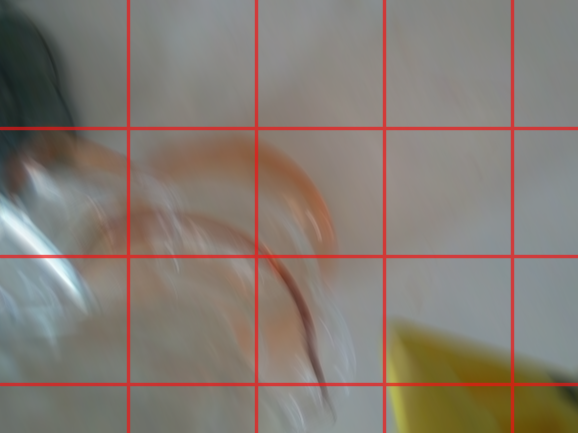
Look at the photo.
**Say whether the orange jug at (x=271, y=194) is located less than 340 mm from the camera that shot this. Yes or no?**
yes

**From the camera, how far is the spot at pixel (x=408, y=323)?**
201 mm

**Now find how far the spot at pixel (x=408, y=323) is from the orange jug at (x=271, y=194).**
108 mm

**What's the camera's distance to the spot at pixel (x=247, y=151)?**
174 mm

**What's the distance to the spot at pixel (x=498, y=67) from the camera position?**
164 mm

